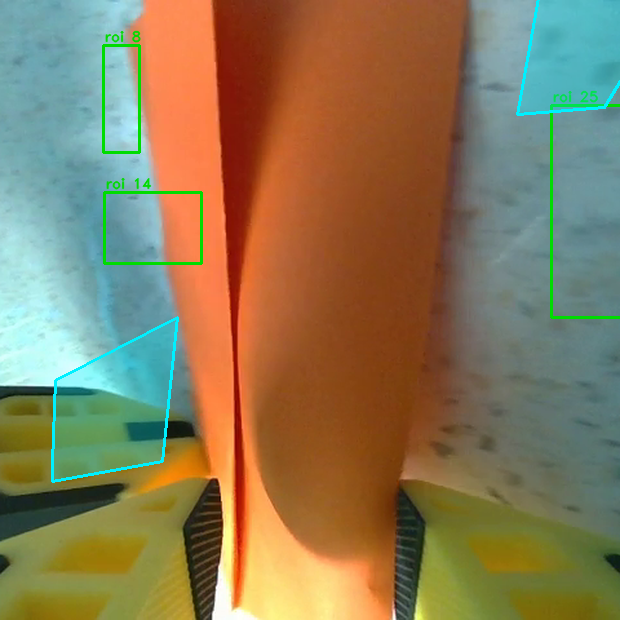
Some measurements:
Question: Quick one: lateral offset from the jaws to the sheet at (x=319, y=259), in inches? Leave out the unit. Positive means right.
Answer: 0.1

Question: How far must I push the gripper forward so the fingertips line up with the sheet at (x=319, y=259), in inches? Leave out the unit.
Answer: 0.7

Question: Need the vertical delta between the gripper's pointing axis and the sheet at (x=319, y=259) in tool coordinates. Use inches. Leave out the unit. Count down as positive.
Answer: -1.6

